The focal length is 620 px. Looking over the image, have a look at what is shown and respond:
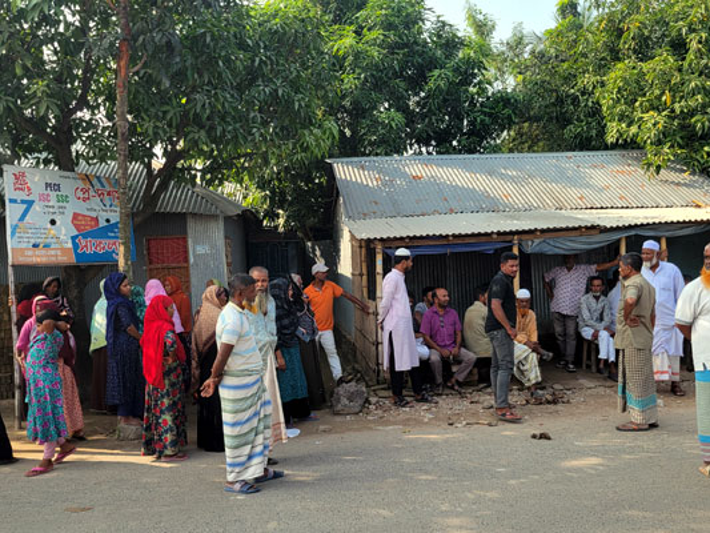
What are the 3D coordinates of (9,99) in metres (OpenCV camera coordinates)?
(-3.93, -1.91, 7.03)

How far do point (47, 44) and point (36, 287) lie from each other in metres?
2.94

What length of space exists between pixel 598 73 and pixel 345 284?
22.6 ft

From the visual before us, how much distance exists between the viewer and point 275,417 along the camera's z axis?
17.2 ft

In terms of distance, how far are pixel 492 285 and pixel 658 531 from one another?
3.08 metres

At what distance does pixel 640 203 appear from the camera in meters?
10.5

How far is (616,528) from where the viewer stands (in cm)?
362

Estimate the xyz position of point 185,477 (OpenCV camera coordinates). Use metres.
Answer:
(-1.35, 1.68, 4.93)

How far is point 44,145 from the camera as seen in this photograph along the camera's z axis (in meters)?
8.75

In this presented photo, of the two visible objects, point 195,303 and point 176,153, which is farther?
point 195,303

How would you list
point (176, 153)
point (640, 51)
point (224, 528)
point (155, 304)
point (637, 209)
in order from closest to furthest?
point (224, 528)
point (155, 304)
point (176, 153)
point (637, 209)
point (640, 51)

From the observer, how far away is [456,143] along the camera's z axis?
1495 centimetres

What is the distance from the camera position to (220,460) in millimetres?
5449

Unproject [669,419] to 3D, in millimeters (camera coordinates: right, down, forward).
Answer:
(3210, 1559, 6416)

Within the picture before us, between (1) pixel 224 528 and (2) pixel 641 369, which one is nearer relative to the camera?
(1) pixel 224 528

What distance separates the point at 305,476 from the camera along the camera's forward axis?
4881 mm

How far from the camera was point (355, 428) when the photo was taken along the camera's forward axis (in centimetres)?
669

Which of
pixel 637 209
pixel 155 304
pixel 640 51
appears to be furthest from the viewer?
pixel 640 51

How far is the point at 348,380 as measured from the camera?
779cm

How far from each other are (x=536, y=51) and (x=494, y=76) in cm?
233

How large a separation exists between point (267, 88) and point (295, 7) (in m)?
3.27

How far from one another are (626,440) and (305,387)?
3.25 meters
